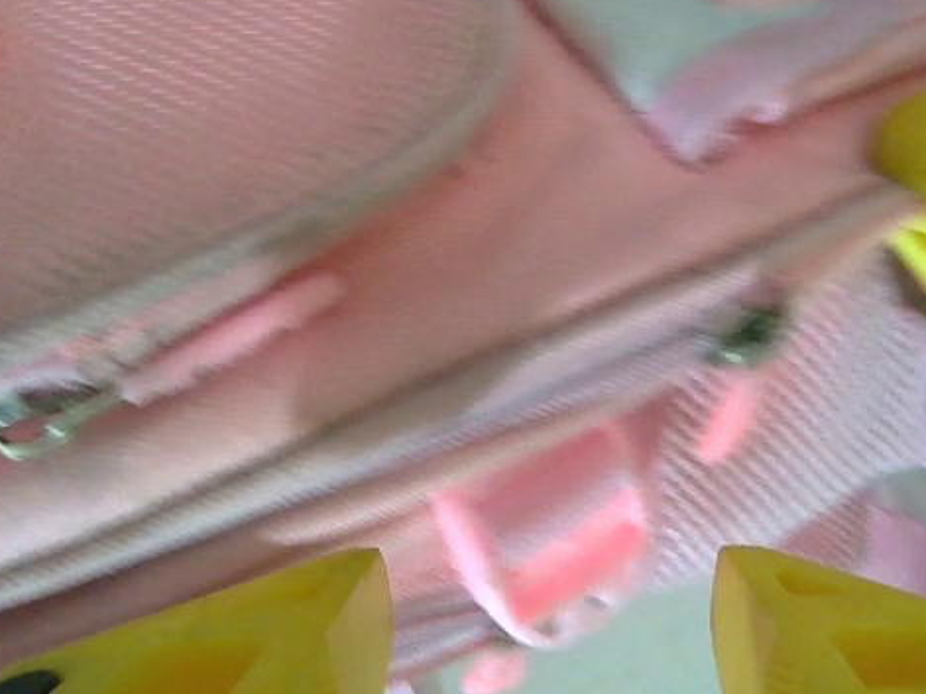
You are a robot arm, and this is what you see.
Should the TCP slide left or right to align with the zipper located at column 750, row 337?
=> right
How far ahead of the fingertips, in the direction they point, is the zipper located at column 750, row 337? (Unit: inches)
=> 1.4in
